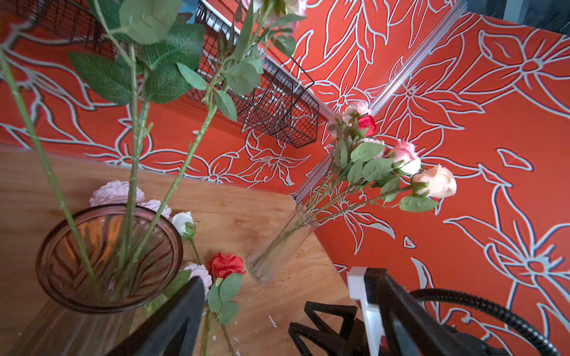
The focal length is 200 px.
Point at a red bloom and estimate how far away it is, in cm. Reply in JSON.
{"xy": [367, 120], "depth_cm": 48.9}
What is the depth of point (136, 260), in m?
0.206
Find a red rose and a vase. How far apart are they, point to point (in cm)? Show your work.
Red rose: pixel (226, 263), depth ≈ 42.5 cm
Vase: pixel (280, 245), depth ≈ 48.0 cm
Gap across the image ≈ 11.3 cm
Depth gap = 48.0 - 42.5 = 5.5 cm
Distance = √(gap across the image² + depth gap²) = √(11.3² + 5.5²) = 12.6 cm
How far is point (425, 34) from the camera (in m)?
0.731
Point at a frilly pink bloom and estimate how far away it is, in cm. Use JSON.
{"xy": [111, 193], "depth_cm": 35.2}
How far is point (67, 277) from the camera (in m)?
0.154
